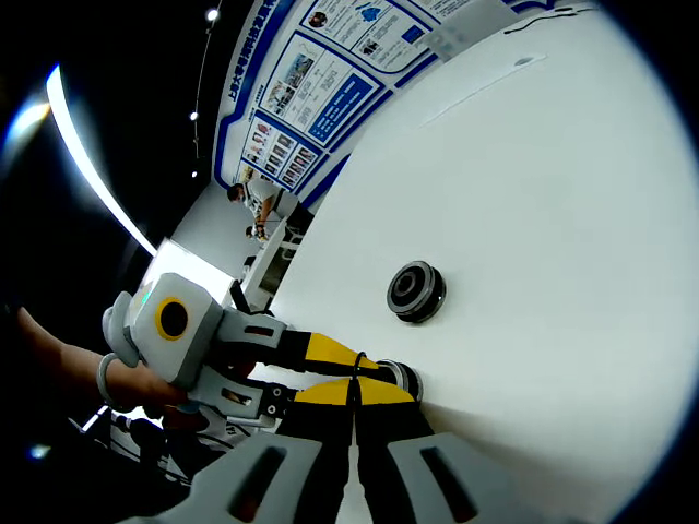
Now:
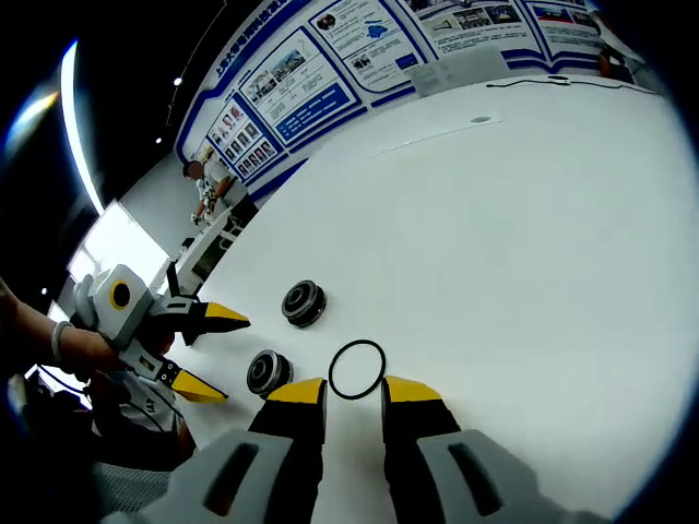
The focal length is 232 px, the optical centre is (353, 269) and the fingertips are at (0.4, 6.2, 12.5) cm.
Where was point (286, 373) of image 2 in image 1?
[414, 383]
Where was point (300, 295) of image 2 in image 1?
[413, 282]
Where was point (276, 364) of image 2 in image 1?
[401, 374]
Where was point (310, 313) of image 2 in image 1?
[430, 303]
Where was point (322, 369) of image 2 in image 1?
[454, 372]
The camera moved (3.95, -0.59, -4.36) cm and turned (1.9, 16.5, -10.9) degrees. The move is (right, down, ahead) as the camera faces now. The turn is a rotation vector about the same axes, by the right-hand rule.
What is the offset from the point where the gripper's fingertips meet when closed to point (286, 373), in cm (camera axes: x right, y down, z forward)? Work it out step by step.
In image 1: (414, 383)
Lens distortion: too large to triangulate
Estimated depth ≈ 16.3 cm
Right of the camera ≈ -5.3 cm
Down from the camera ≈ 8.1 cm
Offset = (right, down, depth) - fingertips = (-5.3, 8.1, 16.3) - (0.4, 6.2, 12.5) = (-5.7, 1.9, 3.8) cm
Between the fingers? no
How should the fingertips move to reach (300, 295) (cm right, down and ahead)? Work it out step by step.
In image 1: (413, 282)
Lens distortion: small
With the camera's turn undone = (413, 282) rotated by (-1.9, -16.5, 10.9) degrees = (341, 294)
Parallax in x = 341 - 300 = 41 px
Pixels from centre = 341 - 353 = -12 px
Depth = (focal length · move right - pixels from centre · move ahead) / parallax = (232 · 3.95 - (-12) · (-4.36)) / 41 = (916.4 - 52.32) / 41 = 864.08 / 41 = 21.1 cm
Right of the camera = (x - centre x) · depth / focal length = (300 - 353) · 21.1 / 232 = -4.8 cm
Down from the camera = (y - centre y) · depth / focal length = (295 - 269) · 21.1 / 232 = 2.4 cm
Offset = (right, down, depth) - fingertips = (-4.8, 2.4, 21.1) - (0.4, 6.2, 12.5) = (-5.2, -3.8, 8.6) cm
Between the fingers? no
